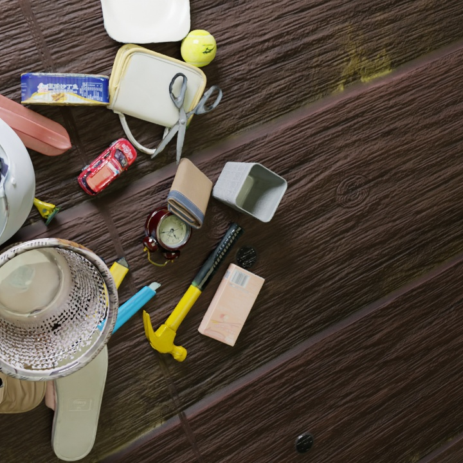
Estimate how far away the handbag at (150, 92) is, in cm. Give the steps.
Edge pixels: (174, 58), (141, 151)
Real span parallel to the image plane ≈ 17.9 cm
Span in pixels = √((174 - 141)² + (151 - 58)²) = 99 px
Focal length ≈ 590 px
Distance = focal length · real span / span in pixels = 590 · 17.9 / 99 = 106.7 cm
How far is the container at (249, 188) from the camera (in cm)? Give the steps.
Edge pixels: (220, 172), (280, 202)
Real span parallel to the image plane ≈ 12.8 cm
Span in pixels = √((280 - 220)² + (202 - 172)²) = 67 px
Distance = focal length · real span / span in pixels = 590 · 12.8 / 67 = 112.7 cm
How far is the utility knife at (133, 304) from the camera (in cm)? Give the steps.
Edge pixels: (113, 327), (160, 284)
Real span parallel to the image plane ≈ 12.3 cm
Span in pixels = √((160 - 113)² + (327 - 284)²) = 64 px
Distance = focal length · real span / span in pixels = 590 · 12.3 / 64 = 113.4 cm
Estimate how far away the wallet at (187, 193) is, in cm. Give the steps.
Edge pixels: (184, 158), (199, 228)
Real span parallel to the image plane ≈ 13.5 cm
Span in pixels = √((199 - 184)² + (228 - 158)²) = 72 px
Distance = focal length · real span / span in pixels = 590 · 13.5 / 72 = 110.6 cm
